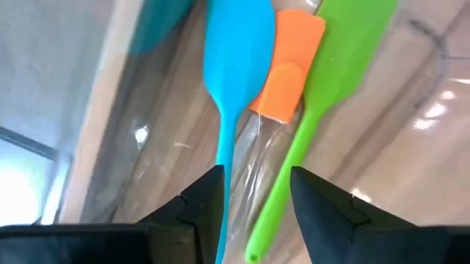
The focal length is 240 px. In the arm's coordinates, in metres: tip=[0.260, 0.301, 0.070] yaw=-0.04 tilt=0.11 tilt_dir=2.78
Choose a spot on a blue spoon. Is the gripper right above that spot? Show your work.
Blue spoon: at (236, 51)
Where the gripper would land: (260, 139)
Offset right in the picture ≈ -0.015 m
Offset up in the picture ≈ 0.054 m
Picture right, in the arm's axes = (cos(yaw), sin(yaw)) = (cos(-0.04), sin(-0.04)) = (0.999, -0.040)
Picture up, in the arm's axes = (-sin(yaw), cos(yaw)) = (0.040, 0.999)
Move = offset right · picture right + offset up · picture up = -0.015 · (0.999, -0.040) + 0.054 · (0.040, 0.999) = (-0.013, 0.055) m
New position = tip + move = (0.260, 0.301) + (-0.013, 0.055) = (0.247, 0.356) m
Distance to move = √((-0.013)² + 0.055²) = 0.057 m
Lined up (within 0.02 m)? 0.057 ≥ 0.02, so no
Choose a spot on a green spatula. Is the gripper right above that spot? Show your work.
Green spatula: at (323, 96)
Where the gripper would land: (260, 139)
Offset right in the picture ≈ 0.036 m
Offset up in the picture ≈ 0.029 m
Picture right, in the arm's axes = (cos(yaw), sin(yaw)) = (cos(-0.04), sin(-0.04)) = (0.999, -0.040)
Picture up, in the arm's axes = (-sin(yaw), cos(yaw)) = (0.040, 0.999)
Move = offset right · picture right + offset up · picture up = 0.036 · (0.999, -0.040) + 0.029 · (0.040, 0.999) = (0.037, 0.028) m
New position = tip + move = (0.260, 0.301) + (0.037, 0.028) = (0.297, 0.329) m
Distance to move = √(0.037² + 0.028²) = 0.046 m
Lined up (within 0.02 m)? 0.046 ≥ 0.02, so no
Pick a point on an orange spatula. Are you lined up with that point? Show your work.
Orange spatula: at (290, 67)
Where the gripper would land: (260, 139)
Offset right in the picture ≈ 0.015 m
Offset up in the picture ≈ 0.047 m
Picture right, in the arm's axes = (cos(yaw), sin(yaw)) = (cos(-0.04), sin(-0.04)) = (0.999, -0.040)
Picture up, in the arm's axes = (-sin(yaw), cos(yaw)) = (0.040, 0.999)
Move = offset right · picture right + offset up · picture up = 0.015 · (0.999, -0.040) + 0.047 · (0.040, 0.999) = (0.017, 0.046) m
New position = tip + move = (0.260, 0.301) + (0.017, 0.046) = (0.277, 0.347) m
Distance to move = √(0.017² + 0.046²) = 0.049 m
Lined up (within 0.02 m)? 0.049 ≥ 0.02, so no
